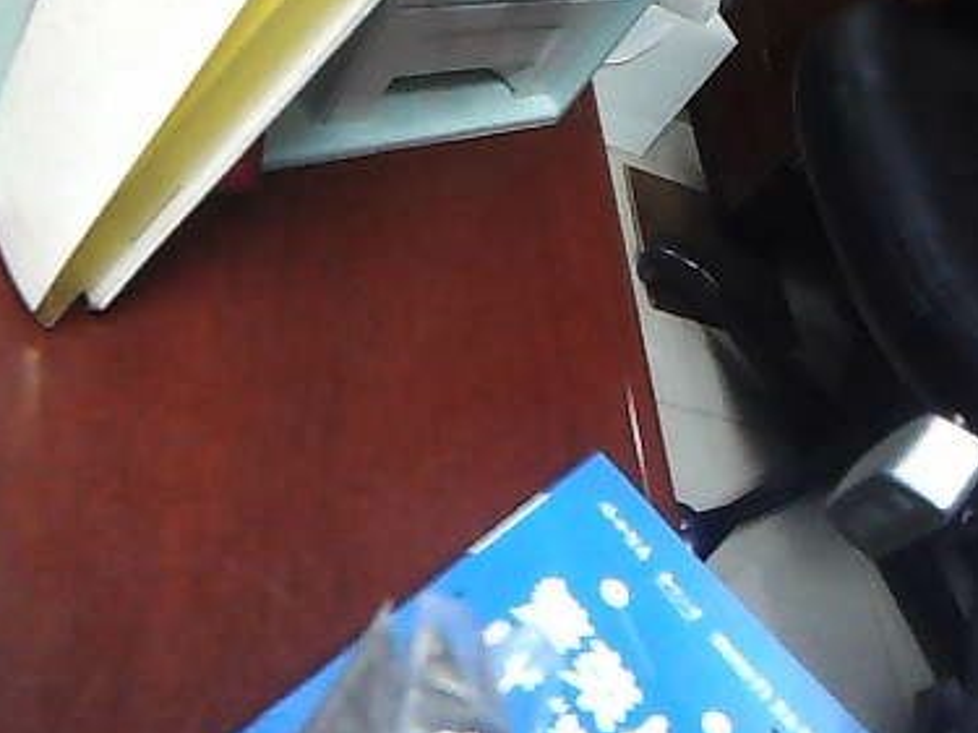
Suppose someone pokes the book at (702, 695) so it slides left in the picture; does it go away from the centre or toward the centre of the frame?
toward the centre
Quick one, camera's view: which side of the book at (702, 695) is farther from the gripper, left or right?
right
